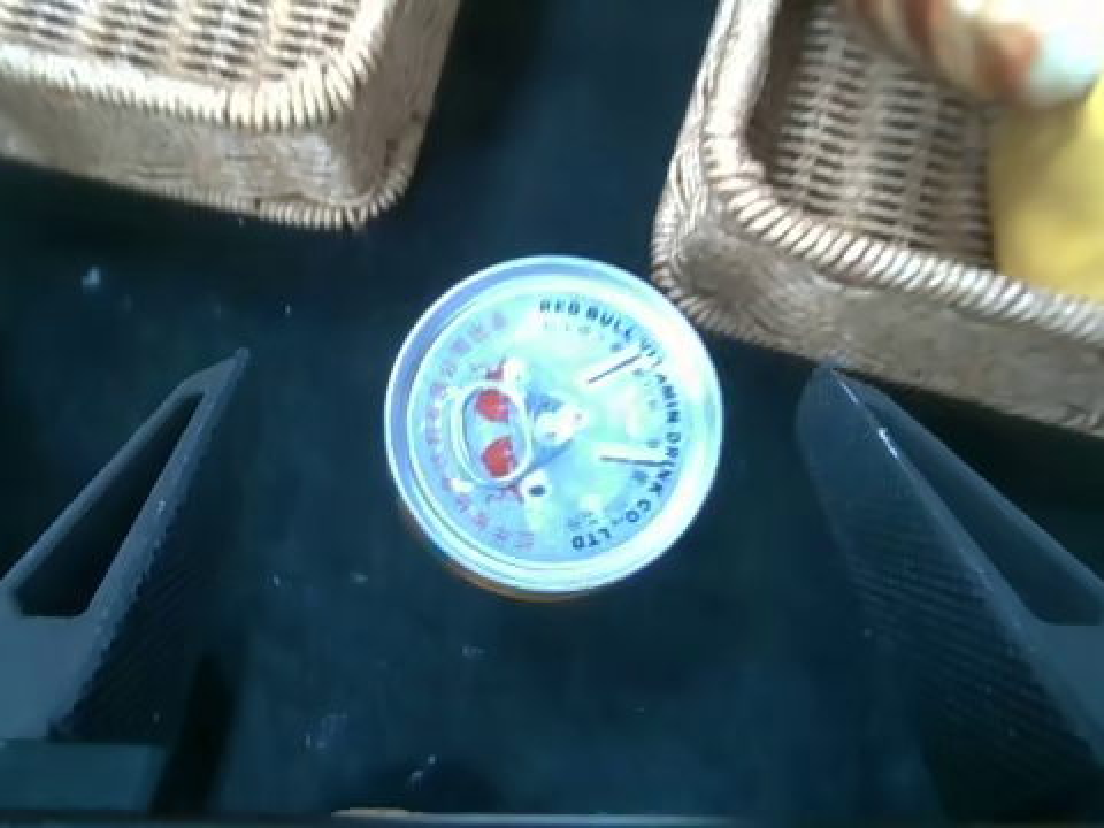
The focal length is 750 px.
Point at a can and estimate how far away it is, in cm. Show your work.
Location: (553, 389)
Edges: (432, 545), (673, 304)
Apparent span = √((673 − 432)² + (545 − 304)²) = 341 px
Real span ≈ 6.0 cm
Depth = focal length × real span / apparent span = 750 × 6.0 / 341 = 13.2 cm
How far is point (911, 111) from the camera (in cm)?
22.6
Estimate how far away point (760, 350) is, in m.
0.22
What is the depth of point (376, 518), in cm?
21.7
